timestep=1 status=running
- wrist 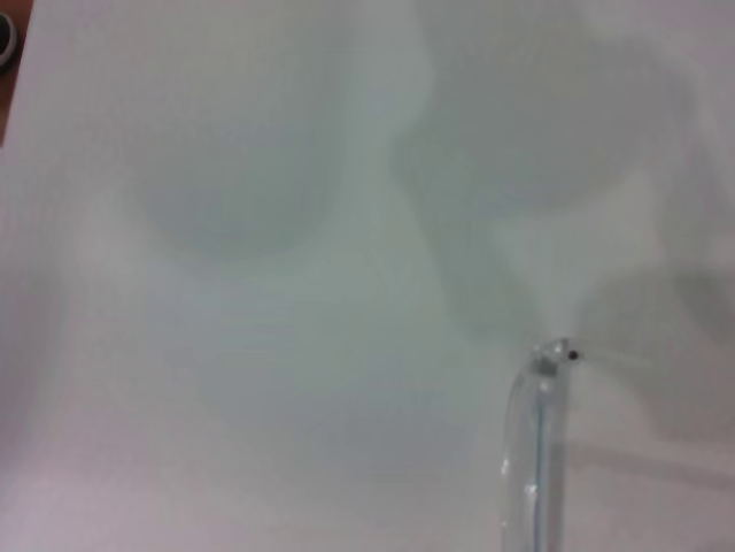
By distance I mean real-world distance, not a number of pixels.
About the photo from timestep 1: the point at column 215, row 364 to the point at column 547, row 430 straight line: 9.8 cm
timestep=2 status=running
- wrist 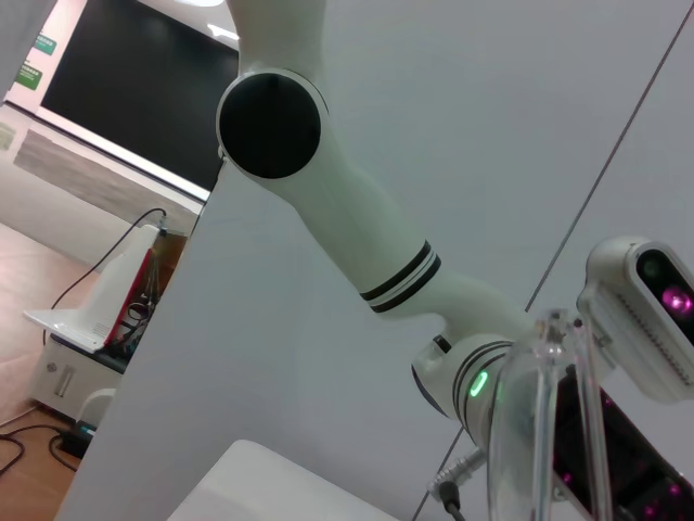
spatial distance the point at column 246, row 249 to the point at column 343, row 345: 17.3 cm
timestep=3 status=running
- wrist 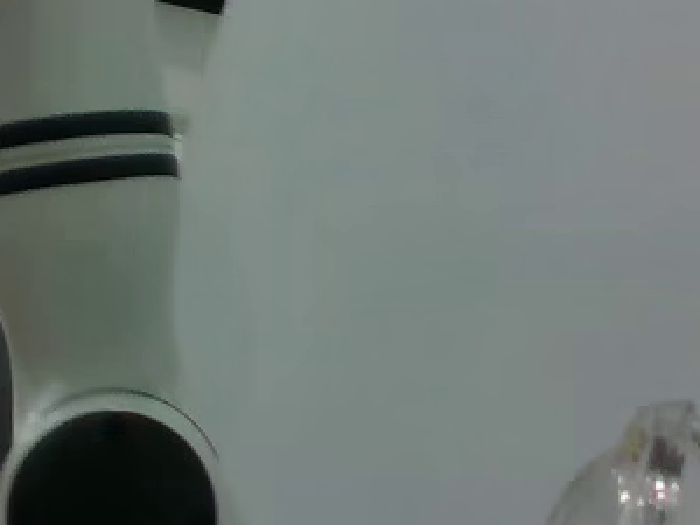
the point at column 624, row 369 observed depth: 78.3 cm
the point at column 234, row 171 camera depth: 84.5 cm
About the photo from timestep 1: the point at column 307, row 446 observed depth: 19.9 cm
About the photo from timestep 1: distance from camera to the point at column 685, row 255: 21.1 cm
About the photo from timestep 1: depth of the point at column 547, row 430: 20.1 cm
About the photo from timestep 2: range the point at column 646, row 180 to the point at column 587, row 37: 17.6 cm
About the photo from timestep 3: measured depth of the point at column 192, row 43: 423.5 cm
